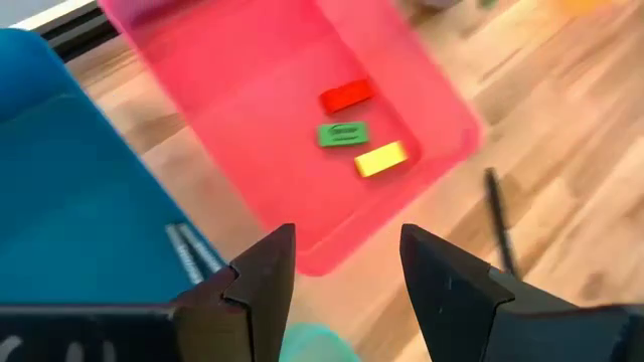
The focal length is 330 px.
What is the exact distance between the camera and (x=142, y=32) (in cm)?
27.4

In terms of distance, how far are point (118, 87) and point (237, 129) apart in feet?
0.33

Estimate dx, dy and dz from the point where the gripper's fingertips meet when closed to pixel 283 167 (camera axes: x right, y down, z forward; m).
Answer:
(-0.046, -0.034, 0.177)

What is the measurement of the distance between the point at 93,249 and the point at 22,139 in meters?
0.10

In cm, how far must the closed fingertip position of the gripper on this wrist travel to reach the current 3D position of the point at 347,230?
18.0

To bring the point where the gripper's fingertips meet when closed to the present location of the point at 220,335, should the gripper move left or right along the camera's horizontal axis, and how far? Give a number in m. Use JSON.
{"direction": "left", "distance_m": 0.024}

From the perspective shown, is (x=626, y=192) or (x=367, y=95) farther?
(x=626, y=192)

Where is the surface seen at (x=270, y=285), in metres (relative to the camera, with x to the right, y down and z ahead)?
(-0.012, 0.022, 0.070)

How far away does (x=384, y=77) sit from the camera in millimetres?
314

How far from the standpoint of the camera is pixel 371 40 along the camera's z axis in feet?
0.99

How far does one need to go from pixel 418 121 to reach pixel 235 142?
17.1 centimetres

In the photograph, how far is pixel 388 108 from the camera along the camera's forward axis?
32.1 cm

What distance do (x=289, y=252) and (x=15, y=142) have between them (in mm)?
273

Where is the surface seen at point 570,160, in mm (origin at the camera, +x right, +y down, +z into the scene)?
(279, -27, 365)

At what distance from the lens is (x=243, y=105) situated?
287mm

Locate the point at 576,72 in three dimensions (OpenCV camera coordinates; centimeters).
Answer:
(30.6, -13.5, 39.2)

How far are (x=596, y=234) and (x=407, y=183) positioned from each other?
234 millimetres

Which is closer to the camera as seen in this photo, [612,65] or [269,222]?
[269,222]

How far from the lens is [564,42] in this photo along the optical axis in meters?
0.40

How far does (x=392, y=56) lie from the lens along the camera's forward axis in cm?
29.3

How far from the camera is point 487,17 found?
37.4 centimetres

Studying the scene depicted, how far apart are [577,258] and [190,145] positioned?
0.40 meters

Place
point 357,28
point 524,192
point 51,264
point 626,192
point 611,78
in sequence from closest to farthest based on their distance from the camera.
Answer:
point 51,264, point 357,28, point 524,192, point 626,192, point 611,78

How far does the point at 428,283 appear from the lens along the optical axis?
0.09m

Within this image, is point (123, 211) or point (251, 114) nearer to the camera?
point (123, 211)

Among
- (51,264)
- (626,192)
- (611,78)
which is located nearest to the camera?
(51,264)

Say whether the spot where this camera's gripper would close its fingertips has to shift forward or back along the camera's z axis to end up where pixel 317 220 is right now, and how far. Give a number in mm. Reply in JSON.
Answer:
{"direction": "forward", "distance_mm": 176}
